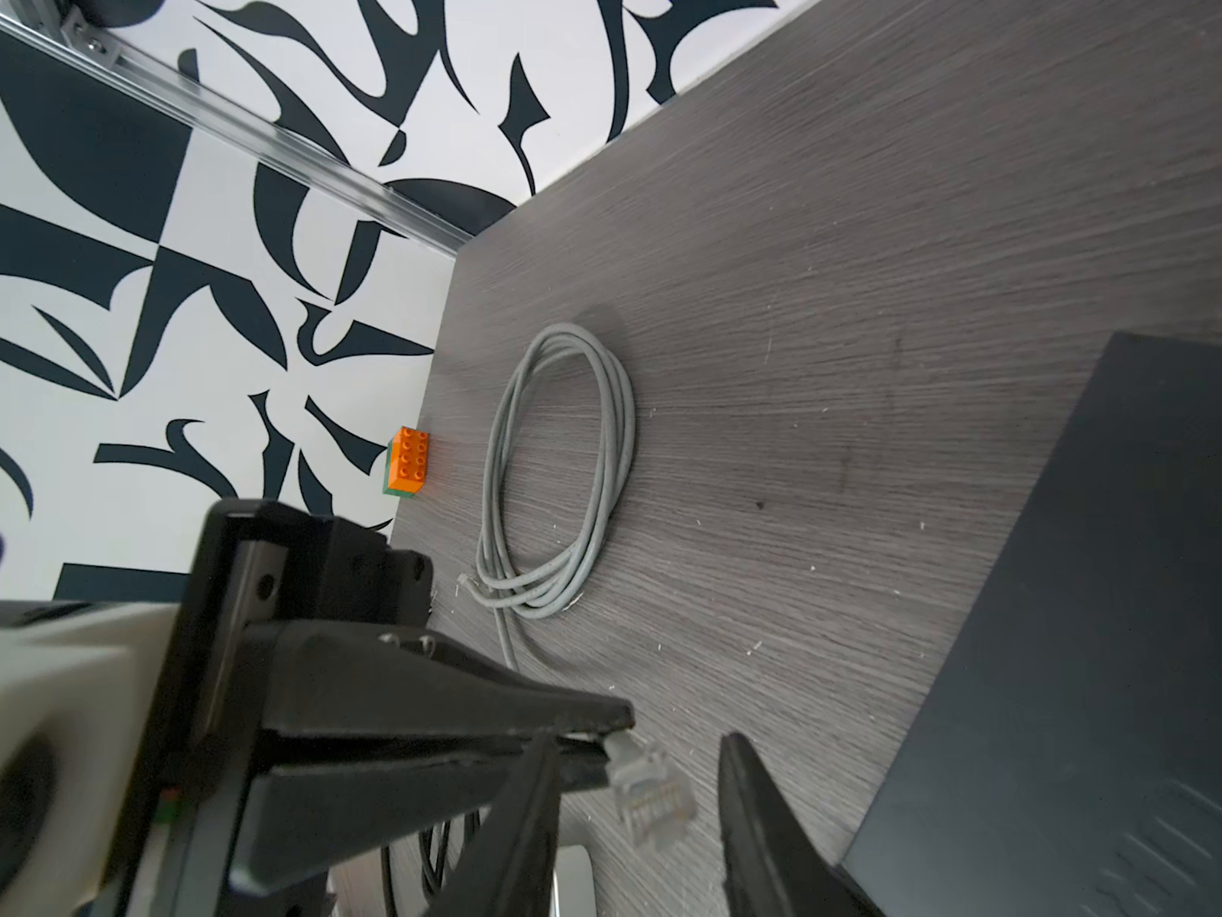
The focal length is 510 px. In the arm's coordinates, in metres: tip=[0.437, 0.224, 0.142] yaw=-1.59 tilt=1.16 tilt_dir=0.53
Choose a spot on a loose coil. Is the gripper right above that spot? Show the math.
Loose coil: at (564, 468)
Going straight down, the gripper lands at: (886, 738)
Offset right in the picture ≈ -0.209 m
Offset up in the picture ≈ 0.159 m
Picture right, in the arm's axes = (cos(yaw), sin(yaw)) = (cos(-1.59), sin(-1.59)) = (-0.019, -1.000)
Picture up, in the arm's axes = (-sin(yaw), cos(yaw)) = (1.000, -0.019)
Move = offset right · picture right + offset up · picture up = -0.209 · (-0.019, -1.000) + 0.159 · (1.000, -0.019) = (0.163, 0.206) m
Target = tip + move = (0.437, 0.224) + (0.163, 0.206) = (0.600, 0.430) m
Distance to move = √(0.163² + 0.206²) = 0.263 m
Lined up (within 0.02 m)? 0.263 ≥ 0.02, so no
